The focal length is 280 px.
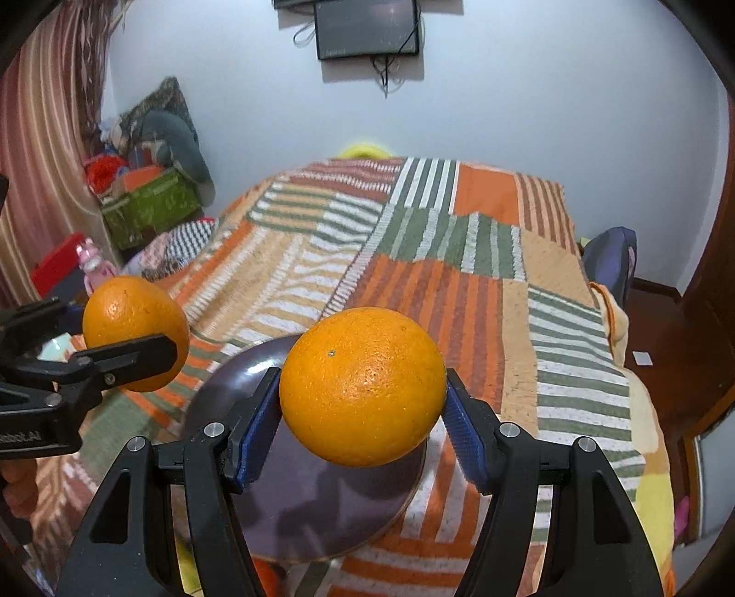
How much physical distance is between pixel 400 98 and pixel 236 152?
0.840m

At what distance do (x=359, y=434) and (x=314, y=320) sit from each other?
214 millimetres

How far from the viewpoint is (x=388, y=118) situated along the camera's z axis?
985 mm

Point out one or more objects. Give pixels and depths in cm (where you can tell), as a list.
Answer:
- wall-mounted screen (368, 27)
- dark purple plate (321, 505): 15.7 cm

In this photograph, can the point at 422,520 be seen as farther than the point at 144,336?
Yes

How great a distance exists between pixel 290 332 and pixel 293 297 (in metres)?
0.052

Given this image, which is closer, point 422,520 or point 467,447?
point 467,447

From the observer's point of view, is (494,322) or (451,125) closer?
(494,322)

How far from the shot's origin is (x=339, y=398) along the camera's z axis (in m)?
0.085

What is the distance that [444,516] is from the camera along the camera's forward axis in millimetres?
141

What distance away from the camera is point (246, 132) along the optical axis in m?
1.121

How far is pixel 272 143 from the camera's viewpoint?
1147 mm

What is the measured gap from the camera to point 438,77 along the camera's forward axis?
0.814m

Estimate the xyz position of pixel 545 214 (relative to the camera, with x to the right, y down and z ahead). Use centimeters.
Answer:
(32.4, -15.6, 39.7)

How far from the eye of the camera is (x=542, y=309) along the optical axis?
0.284m

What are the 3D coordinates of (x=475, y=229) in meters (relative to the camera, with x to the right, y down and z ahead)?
(0.165, -0.106, 0.369)

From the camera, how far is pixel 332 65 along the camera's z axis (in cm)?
85.8

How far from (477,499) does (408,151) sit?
1.213 meters
